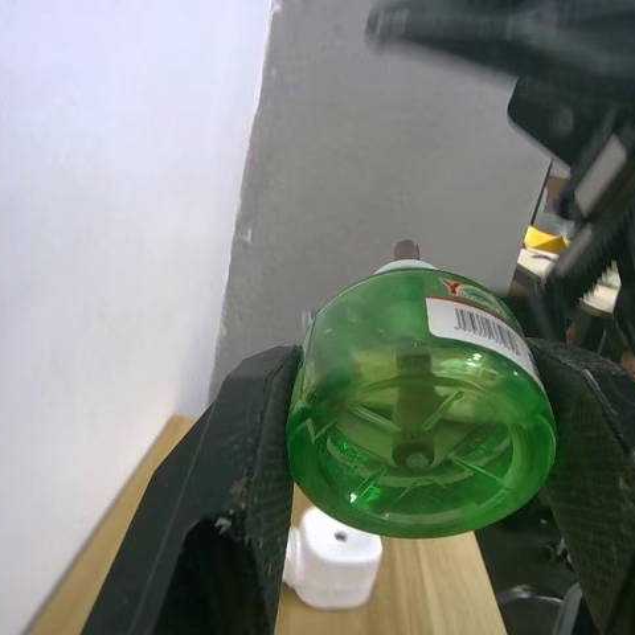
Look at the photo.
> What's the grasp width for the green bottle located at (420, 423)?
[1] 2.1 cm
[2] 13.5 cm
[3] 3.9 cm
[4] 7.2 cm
[3]
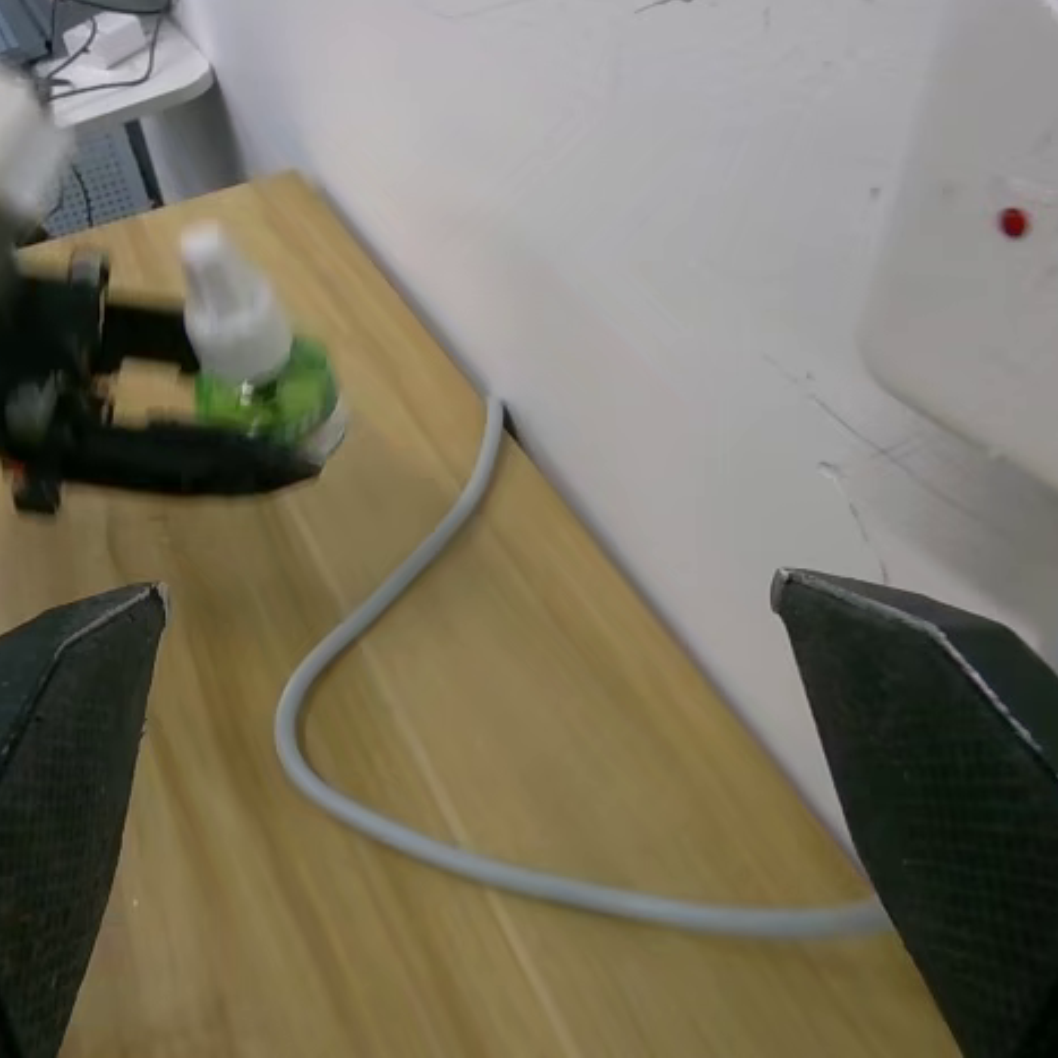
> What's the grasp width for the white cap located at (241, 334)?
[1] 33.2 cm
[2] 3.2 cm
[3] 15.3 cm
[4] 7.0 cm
[2]
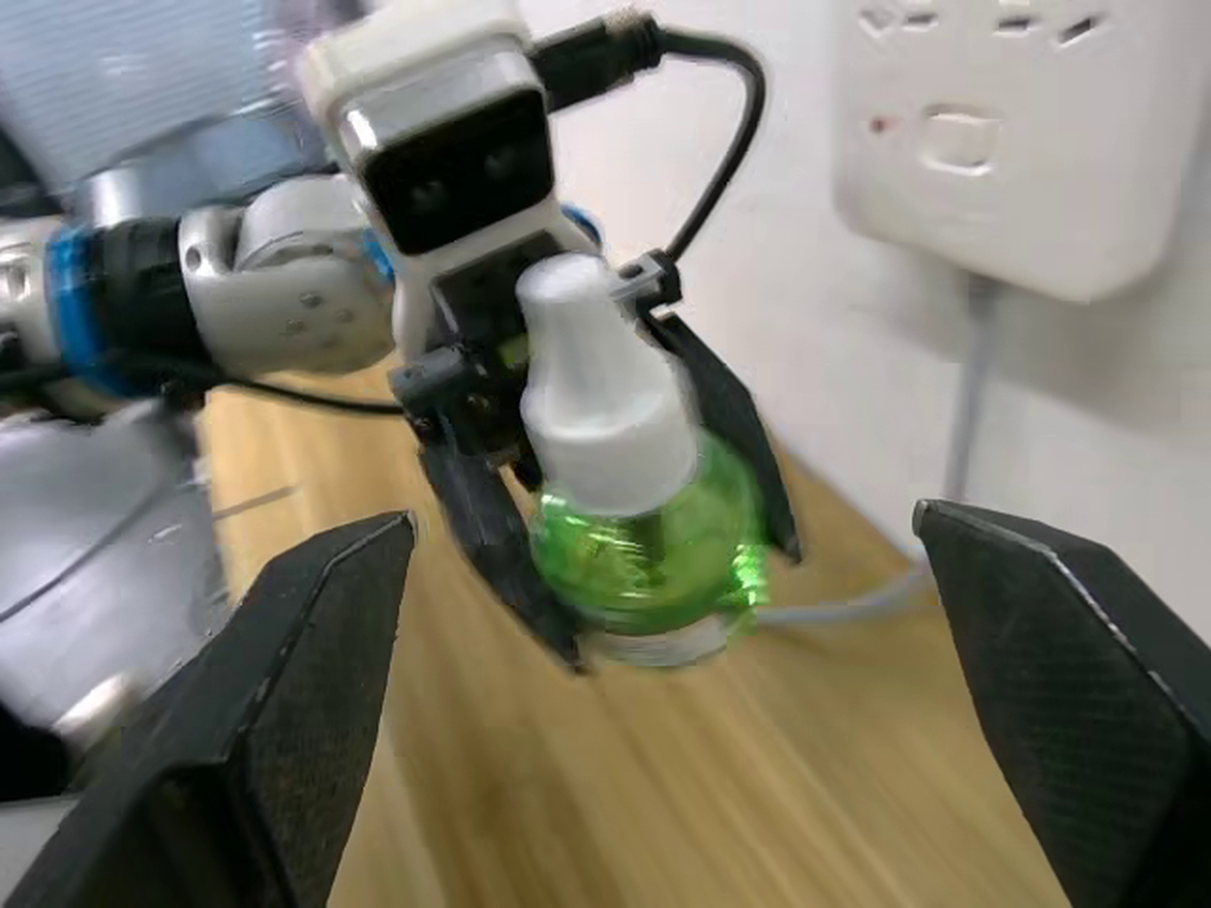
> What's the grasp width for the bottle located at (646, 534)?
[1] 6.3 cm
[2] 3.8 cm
[2]
